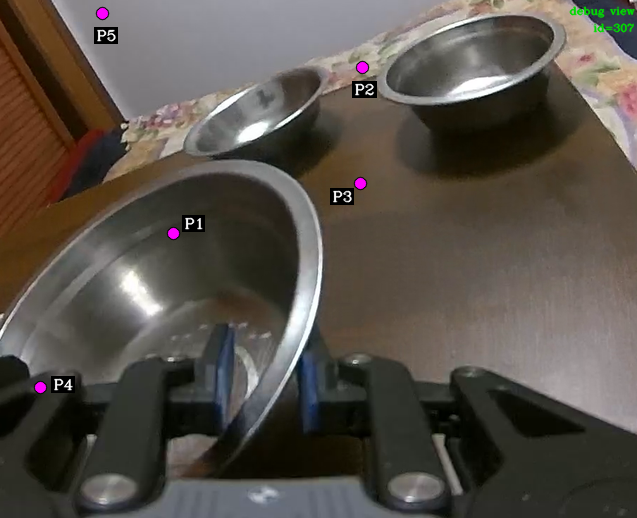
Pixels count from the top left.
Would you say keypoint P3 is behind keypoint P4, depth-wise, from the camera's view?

Yes

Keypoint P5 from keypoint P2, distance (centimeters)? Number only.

160.1

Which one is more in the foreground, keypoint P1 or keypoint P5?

keypoint P1

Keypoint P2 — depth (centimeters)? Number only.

128.4

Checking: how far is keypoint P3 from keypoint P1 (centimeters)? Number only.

15.5

